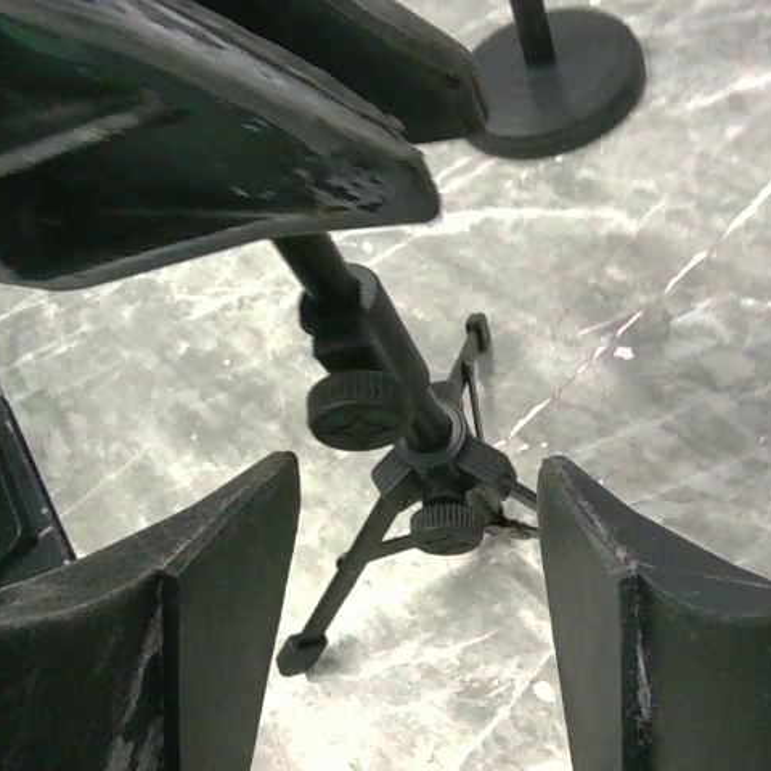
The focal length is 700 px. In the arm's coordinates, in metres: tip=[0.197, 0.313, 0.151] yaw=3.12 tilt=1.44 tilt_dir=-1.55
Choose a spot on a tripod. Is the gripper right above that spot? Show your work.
Tripod: pixel (379, 408)
Where the gripper would land: (550, 622)
Offset right in the image ≈ -0.006 m
Offset up in the image ≈ 0.012 m
Image right, in the arm's axes = (cos(yaw), sin(yaw)) = (cos(3.12), sin(3.12)) = (-1.000, 0.022)
Image up, in the arm's axes = (-sin(yaw), cos(yaw)) = (-0.022, -1.000)
Move = offset right × image right + offset up × image up = -0.006 × (-1.000, 0.022) + 0.012 × (-0.022, -1.000) = (0.006, -0.012) m
Target = tip + move = (0.197, 0.313) + (0.006, -0.012) = (0.203, 0.301) m
Distance to move = √(0.006² + (-0.012)²) = 0.013 m
Lined up (within 0.02 m)? 0.013 < 0.02, so yes
